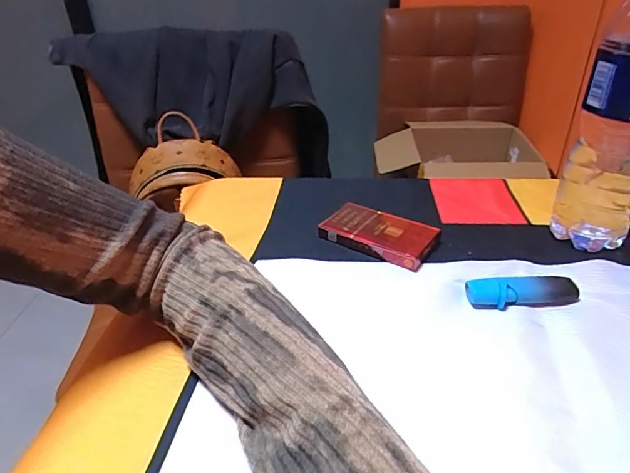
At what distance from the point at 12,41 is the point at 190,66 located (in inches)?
46.95

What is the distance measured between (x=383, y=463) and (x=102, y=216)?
208 millimetres

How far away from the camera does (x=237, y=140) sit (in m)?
0.920

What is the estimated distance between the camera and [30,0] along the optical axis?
5.063 feet

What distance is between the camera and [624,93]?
0.311m

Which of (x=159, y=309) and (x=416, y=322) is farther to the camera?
(x=416, y=322)

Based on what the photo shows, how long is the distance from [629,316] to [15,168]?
0.403 metres

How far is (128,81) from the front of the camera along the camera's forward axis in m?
0.847

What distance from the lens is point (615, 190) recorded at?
0.362 meters

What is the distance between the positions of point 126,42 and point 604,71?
0.800 metres

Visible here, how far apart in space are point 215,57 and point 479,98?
83.0 cm

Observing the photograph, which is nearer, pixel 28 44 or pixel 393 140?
pixel 393 140

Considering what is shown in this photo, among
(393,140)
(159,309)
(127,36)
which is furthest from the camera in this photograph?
(393,140)

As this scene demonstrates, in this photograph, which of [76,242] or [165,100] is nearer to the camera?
[76,242]

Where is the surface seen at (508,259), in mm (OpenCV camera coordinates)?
(169, 19, 379)

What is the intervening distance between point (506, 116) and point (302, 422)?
118.3 centimetres

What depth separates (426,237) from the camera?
1.293 feet

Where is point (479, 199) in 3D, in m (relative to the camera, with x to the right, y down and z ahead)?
(0.180, -0.040, 0.477)

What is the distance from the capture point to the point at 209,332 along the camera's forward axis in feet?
0.873

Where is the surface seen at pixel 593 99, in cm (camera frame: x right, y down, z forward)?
(22.0, -10.8, 33.9)

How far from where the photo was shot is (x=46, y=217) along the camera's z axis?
0.808 ft

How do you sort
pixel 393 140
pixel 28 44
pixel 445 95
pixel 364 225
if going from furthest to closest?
pixel 28 44, pixel 445 95, pixel 393 140, pixel 364 225

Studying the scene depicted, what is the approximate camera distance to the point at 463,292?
13.70 inches
